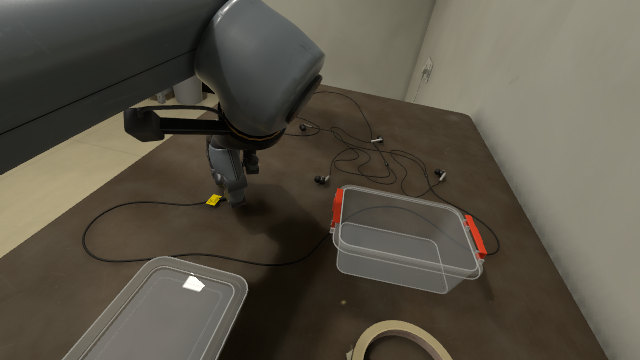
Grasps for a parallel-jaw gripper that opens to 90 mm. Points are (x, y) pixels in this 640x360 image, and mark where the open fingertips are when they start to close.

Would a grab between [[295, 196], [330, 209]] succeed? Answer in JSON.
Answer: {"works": false, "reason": "finger_hits_object"}

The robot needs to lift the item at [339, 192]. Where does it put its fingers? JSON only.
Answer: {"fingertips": [[320, 221], [346, 226]]}

